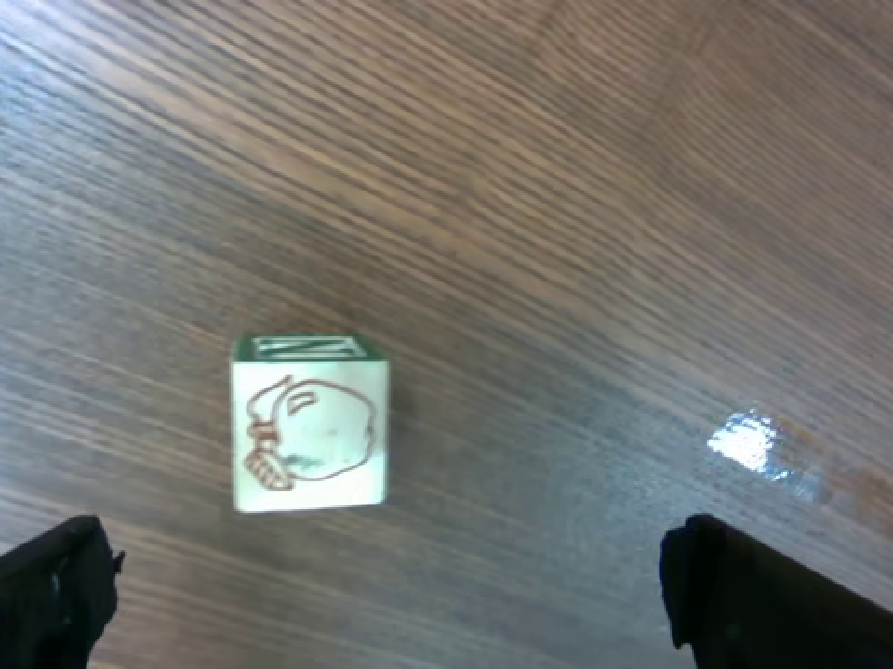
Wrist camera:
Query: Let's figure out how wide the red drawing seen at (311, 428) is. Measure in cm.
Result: 2.4 centimetres
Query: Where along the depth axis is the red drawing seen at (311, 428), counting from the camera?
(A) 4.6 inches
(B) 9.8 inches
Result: (A)
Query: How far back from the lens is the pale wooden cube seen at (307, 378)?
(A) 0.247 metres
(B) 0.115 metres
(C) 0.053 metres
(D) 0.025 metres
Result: (B)
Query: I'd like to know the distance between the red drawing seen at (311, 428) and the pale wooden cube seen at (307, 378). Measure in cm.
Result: 1.0 centimetres
